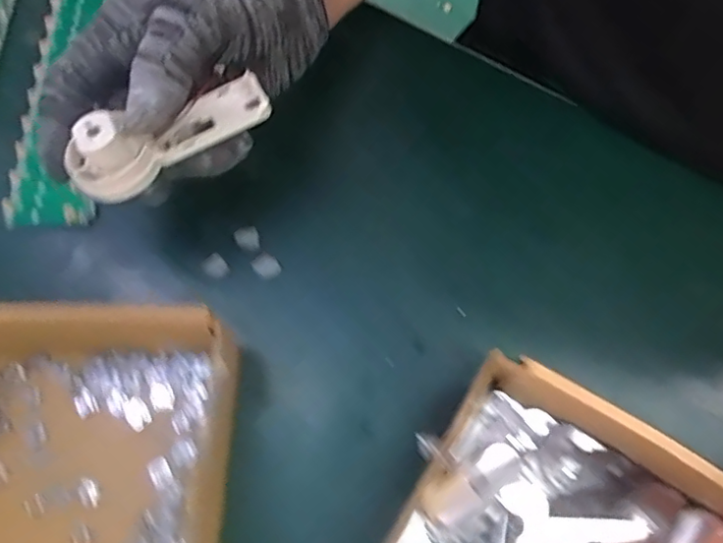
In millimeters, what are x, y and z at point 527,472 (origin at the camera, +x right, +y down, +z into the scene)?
(79, 95, 275)

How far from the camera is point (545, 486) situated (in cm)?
27.2

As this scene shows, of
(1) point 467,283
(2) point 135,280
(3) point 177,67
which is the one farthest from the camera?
(1) point 467,283

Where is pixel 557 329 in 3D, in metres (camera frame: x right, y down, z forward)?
(0.126, 0.037, 0.373)

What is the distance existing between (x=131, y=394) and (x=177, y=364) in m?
0.028

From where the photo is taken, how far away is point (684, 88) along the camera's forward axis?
301 mm

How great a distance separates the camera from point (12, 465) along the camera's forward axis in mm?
296

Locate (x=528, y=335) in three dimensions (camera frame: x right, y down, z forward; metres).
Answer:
(0.107, 0.041, 0.371)

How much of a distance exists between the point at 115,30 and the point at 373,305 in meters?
0.203

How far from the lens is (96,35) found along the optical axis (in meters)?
0.281

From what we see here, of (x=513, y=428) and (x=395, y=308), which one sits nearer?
(x=513, y=428)

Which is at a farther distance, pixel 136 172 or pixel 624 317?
pixel 624 317

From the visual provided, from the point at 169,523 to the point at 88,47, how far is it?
229 millimetres

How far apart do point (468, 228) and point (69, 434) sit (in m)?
0.256

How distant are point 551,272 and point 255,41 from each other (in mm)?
227

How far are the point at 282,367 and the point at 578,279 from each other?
0.195 m

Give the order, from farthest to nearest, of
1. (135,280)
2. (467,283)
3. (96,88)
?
(467,283) > (135,280) > (96,88)

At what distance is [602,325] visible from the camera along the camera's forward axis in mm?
368

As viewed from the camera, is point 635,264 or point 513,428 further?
point 635,264

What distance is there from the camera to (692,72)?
0.975ft

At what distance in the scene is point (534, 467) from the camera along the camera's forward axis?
0.903 ft

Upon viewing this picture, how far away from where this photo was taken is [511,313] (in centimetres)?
37.3

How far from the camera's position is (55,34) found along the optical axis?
38.1 cm
